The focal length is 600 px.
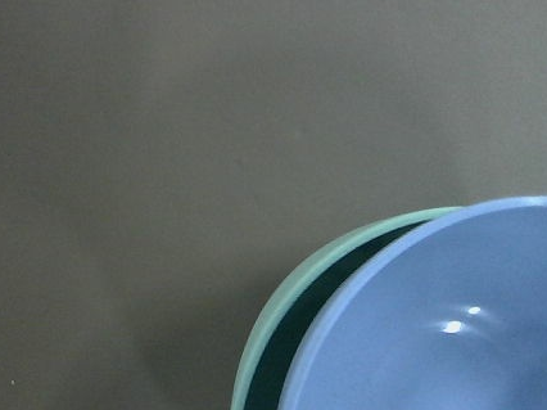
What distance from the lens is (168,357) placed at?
0.242 meters

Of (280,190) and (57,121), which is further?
(280,190)

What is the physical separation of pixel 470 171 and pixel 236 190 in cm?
10.1

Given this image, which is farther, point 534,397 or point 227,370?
point 227,370

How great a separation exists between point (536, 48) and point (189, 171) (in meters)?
0.159

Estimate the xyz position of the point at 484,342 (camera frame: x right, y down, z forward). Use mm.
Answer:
(74, 48, 218)

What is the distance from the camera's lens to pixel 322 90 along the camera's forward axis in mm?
245

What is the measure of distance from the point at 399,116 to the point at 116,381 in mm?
158

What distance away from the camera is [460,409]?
0.717 feet

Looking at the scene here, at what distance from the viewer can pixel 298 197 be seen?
24.7 cm

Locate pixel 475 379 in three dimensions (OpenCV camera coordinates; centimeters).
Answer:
(7.1, 6.1, 21.9)

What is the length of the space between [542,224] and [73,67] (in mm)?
173

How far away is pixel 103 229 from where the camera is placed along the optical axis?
23.2cm

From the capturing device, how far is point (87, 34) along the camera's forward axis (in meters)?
0.225

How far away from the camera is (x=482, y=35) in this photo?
25.7 centimetres

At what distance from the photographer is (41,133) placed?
0.735 feet

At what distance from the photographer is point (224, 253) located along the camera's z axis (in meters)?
0.243

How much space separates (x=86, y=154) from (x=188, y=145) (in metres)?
0.040

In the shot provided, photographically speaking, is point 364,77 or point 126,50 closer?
point 126,50

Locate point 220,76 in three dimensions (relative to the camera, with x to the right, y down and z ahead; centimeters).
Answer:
(-2.1, -5.2, 23.6)

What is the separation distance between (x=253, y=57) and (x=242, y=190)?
54 mm
